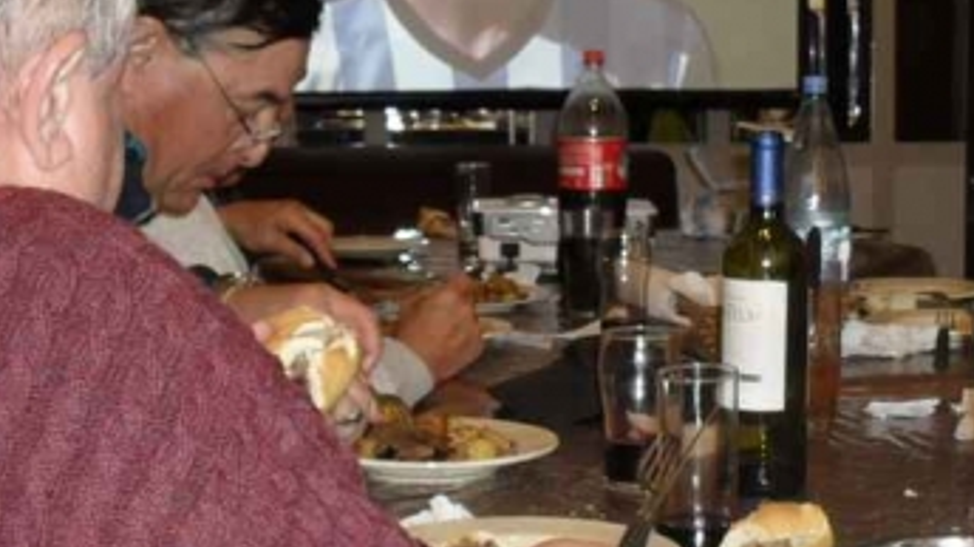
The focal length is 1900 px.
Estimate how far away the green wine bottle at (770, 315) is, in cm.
174.5
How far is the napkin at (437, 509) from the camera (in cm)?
166.6
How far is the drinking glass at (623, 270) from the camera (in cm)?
274.0
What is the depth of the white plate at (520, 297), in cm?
327.7
